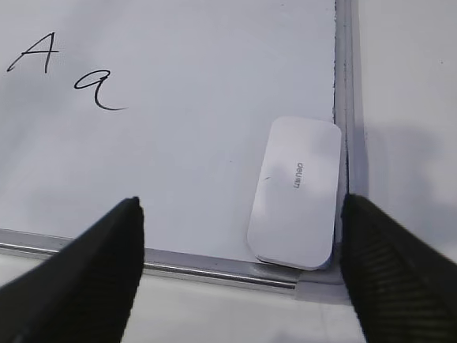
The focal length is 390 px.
Question: The eraser sits on which side of the fingers, left or right?
Answer: To line up with the eraser, the gripper must shift right.

Question: i need the depth for the eraser
No need to be exact.
Answer: In camera coordinates, the eraser has a depth of 305 mm.

